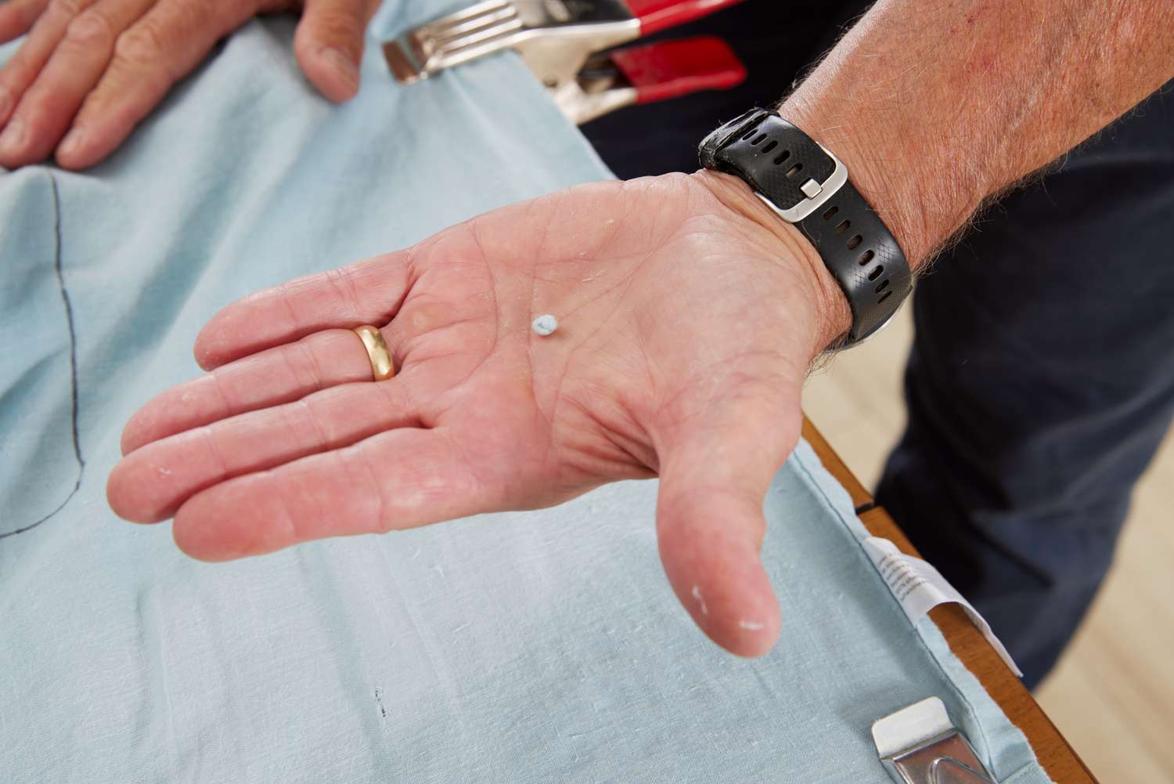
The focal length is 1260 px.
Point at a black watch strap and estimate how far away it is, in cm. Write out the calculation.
Pixel: (816, 211)
Edge pixels: (736, 119), (901, 302)
Apparent size = √((901 - 736)² + (302 - 119)²) = 246 px
Real size ≈ 6.0 cm
Depth = focal length · real size / apparent size = 1260 · 6.0 / 246 = 30.7 cm
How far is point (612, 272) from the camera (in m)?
0.302
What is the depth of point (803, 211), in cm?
30.5
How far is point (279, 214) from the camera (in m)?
0.371
